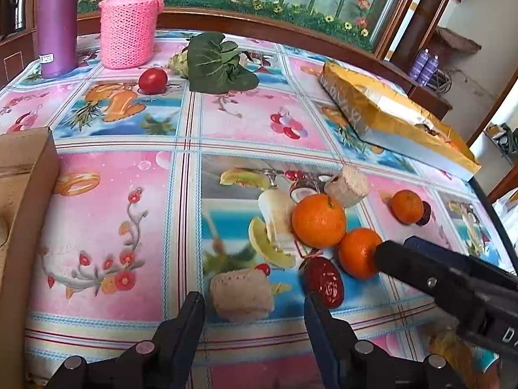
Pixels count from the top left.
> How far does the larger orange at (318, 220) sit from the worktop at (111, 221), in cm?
12.7 centimeters
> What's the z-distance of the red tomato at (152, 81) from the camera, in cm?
21.9 centimeters
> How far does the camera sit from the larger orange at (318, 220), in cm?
14.9 centimeters
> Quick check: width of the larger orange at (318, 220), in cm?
3.5 centimeters
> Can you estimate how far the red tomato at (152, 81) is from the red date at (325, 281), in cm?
24.9 centimeters
